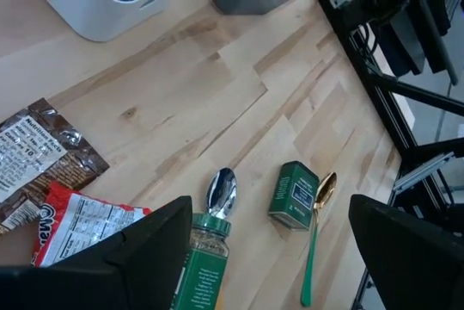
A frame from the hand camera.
Q1. Report the horizontal and vertical correction that brings the gripper in line with the green spice jar at (198, 285). (Unit: centimeters) Round it.
A1. Left 5 cm, then down 14 cm

Q2. wrist cam: the white bin at (100, 18) above or below the jaws' center line, how far
(Unit: centimeters) Round it.
A2. Up 9 cm

Q3. Which way should I jog the tool to line it up with the brown packet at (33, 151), left or right?
A3. Left

Q4. Is the spoon at (222, 189) still farther away than 47 cm along the line the tool tip is pointing?
A4. No

Q5. How far must the arm move sideways so the gripper is aligned with the spoon at (222, 189) in centimeters? Round it.
A5. Left 4 cm

Q6. Operator check: the white bin at (100, 18) left or right of TCP?
A6. Left

Q7. What distance along the pointing axis separates the jaws from the brown packet in centimeters? Round it.
A7. 11 cm

